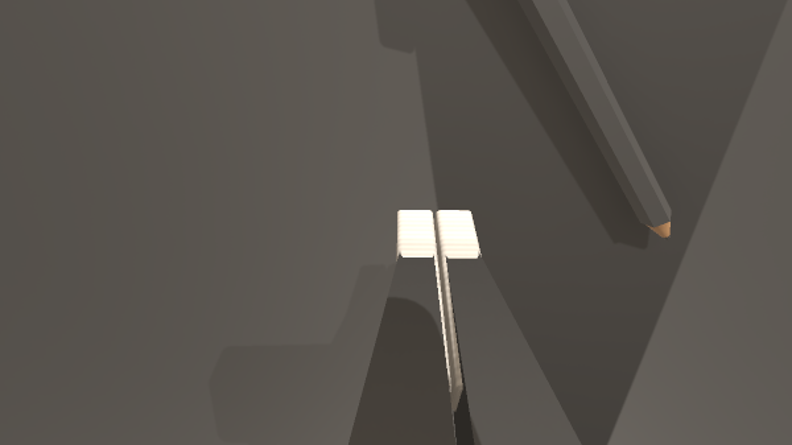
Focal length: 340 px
With respect to the fingers, the pencil is located on the right.
With respect to the fingers, pixel 169,421 is located on the left.
With respect to the fingers, pixel 573,70 is located on the right.
With respect to the fingers, pixel 269,386 is located on the left.
Ignoring sideways offset, the pencil is ahead of the fingertips along the gripper's axis by 2.1 centimetres.
